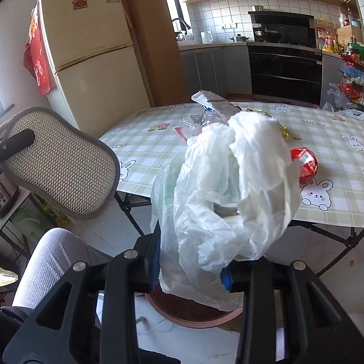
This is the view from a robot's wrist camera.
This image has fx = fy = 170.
- Measure the straight-line distance from the crumpled white plastic bag at [225, 193] to pixel [224, 130]. Give it in centimetres. Just the number.
= 3.3
- Say which is more distant from the camera: pixel [240, 226] or pixel [181, 52].
= pixel [181, 52]
- Is the crumpled white plastic bag at [225, 193] farther from the camera than pixel [129, 56], or is it the other way around?
= pixel [129, 56]
- Could you work out the distance between pixel [145, 313] and pixel [287, 69] in centimetres? Just the number.
= 247.3
